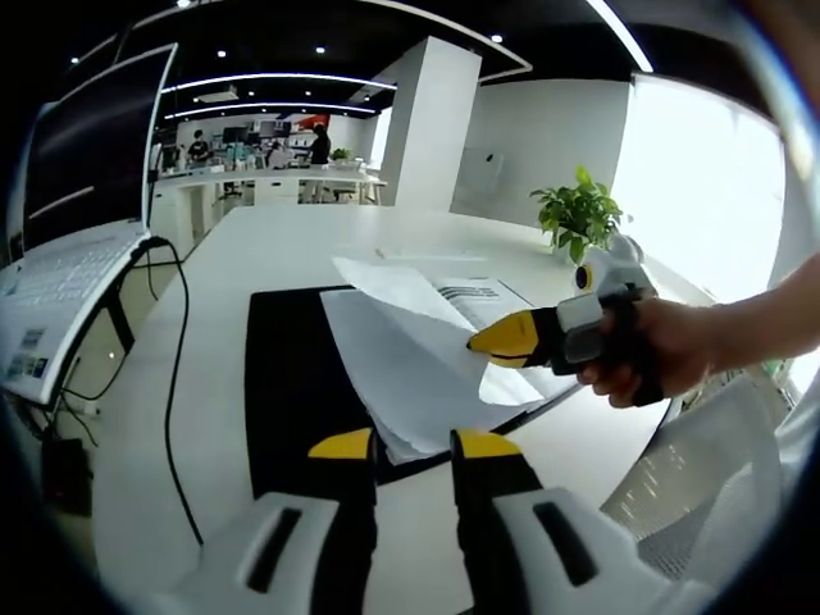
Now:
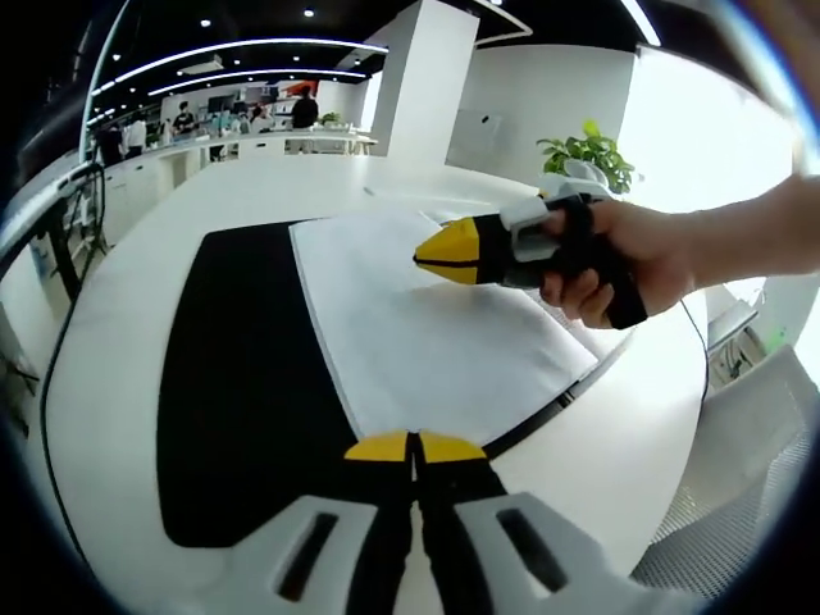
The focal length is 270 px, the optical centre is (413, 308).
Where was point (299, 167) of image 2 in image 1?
[318, 222]
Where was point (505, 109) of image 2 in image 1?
[507, 147]
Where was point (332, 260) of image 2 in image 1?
[356, 327]
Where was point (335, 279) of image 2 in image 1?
[359, 343]
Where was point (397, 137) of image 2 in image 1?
[406, 178]
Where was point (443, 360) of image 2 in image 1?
[430, 399]
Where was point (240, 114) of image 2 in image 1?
[253, 146]
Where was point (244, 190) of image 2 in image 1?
[273, 248]
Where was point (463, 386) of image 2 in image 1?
[441, 415]
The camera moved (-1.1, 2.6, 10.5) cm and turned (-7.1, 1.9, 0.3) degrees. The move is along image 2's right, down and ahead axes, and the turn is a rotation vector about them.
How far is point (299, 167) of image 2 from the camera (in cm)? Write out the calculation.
In image 1: (318, 222)
Lens distortion: too large to triangulate
Depth by eye ≈ 60.2 cm
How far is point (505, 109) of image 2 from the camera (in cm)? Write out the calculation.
In image 1: (507, 147)
Lens distortion: too large to triangulate
Depth by eye ≈ 244.7 cm
